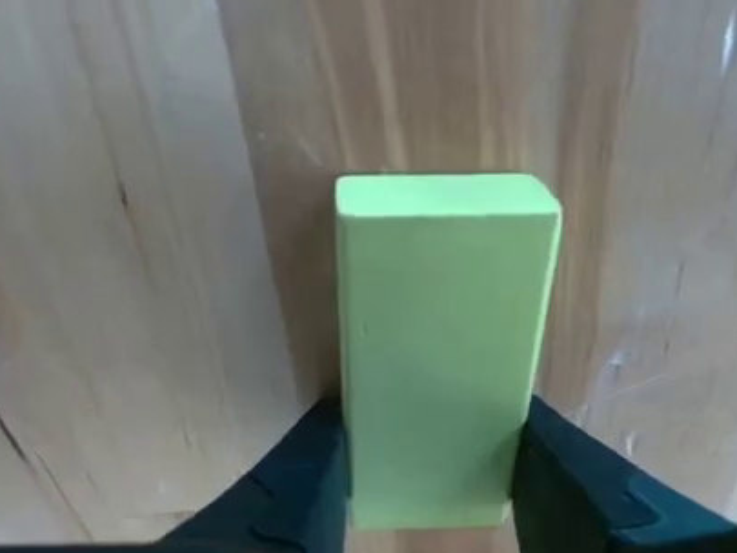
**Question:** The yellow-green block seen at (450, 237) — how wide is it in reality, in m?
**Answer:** Around 0.028 m.

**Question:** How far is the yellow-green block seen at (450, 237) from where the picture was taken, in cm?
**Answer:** Around 7.6 cm.

